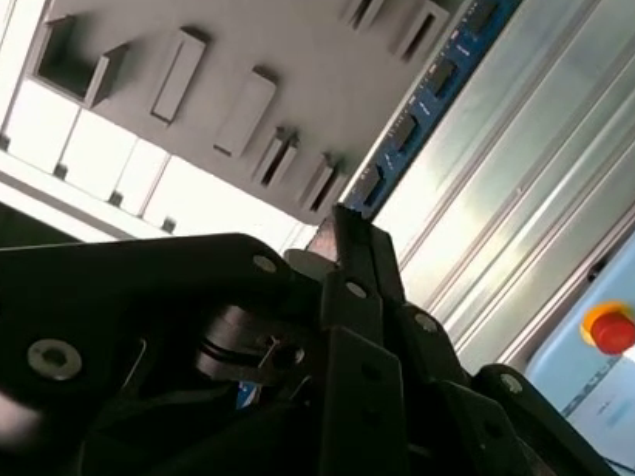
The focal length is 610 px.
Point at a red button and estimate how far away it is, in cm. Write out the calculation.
Location: (612, 329)
Edge pixels: (595, 344), (632, 321)
Size in the image = sqrt((632 - 595)**2 + (344 - 321)**2) = 44 px
Real size ~ 2.8 cm
Depth = focal length * real size / size in the image = 610 * 2.8 / 44 = 38.8 cm
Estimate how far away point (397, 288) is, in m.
0.139
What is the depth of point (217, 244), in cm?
11.0
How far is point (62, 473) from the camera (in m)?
0.071
